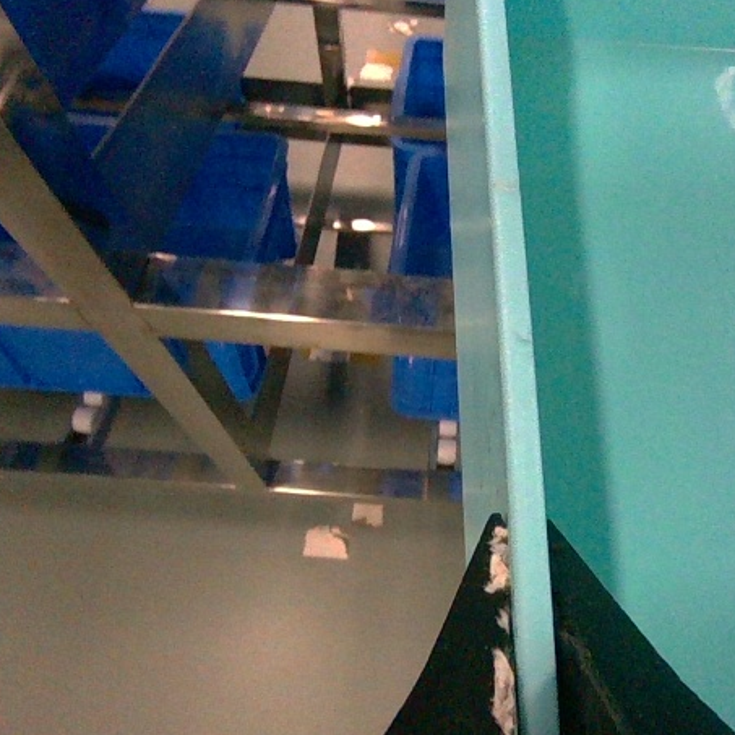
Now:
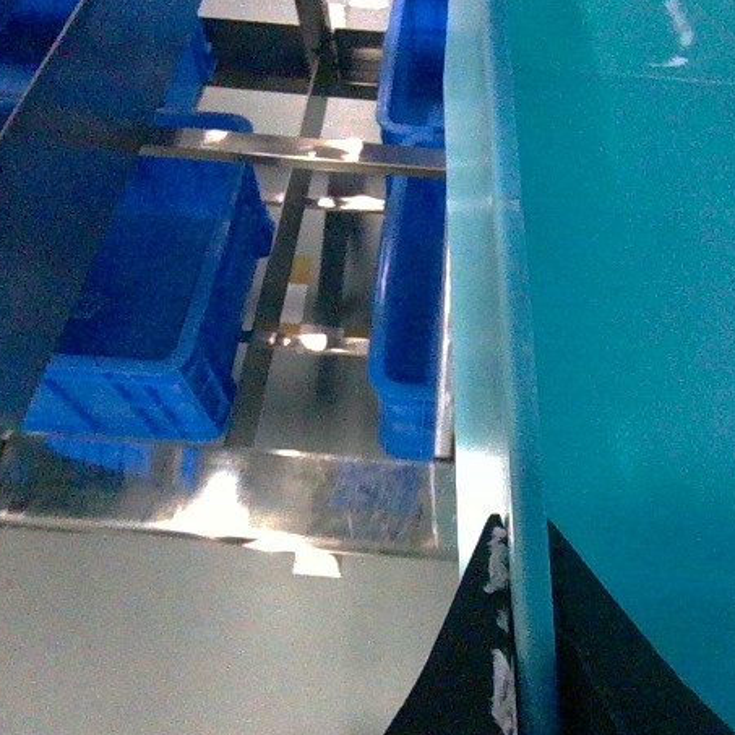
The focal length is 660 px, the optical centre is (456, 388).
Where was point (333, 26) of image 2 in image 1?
[349, 85]
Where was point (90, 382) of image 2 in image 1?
hidden
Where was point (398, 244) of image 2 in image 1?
[413, 236]
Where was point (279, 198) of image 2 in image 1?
[302, 221]
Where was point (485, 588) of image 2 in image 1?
on the gripper
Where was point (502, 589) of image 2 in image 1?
on the gripper
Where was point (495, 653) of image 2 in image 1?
on the gripper
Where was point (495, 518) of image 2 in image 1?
on the gripper
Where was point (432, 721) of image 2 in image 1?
on the gripper
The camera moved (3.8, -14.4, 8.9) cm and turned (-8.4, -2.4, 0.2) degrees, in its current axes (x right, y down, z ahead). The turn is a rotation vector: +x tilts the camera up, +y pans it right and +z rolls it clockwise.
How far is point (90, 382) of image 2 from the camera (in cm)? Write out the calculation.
Match in image 1: hidden, so can't triangulate
Estimated depth ~ 57.6 cm
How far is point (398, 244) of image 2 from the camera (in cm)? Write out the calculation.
Match in image 1: (413, 236)
Lens distortion: small
Corrected for the turn = (413, 236) rotated by (8.4, 2.4, -0.2) degrees = (439, 130)
Shift in y = 130 - 244 = -114 px
Pixels from centre = 130 - 388 = -258 px
Depth = (focal length * move down - pixels from centre * move ahead) / shift = (660 * (-14.4) - (-258) * 8.9) / (-114) = (-9504 - (-2296.2)) / (-114) = -7207.8 / (-114) = 63.2 cm
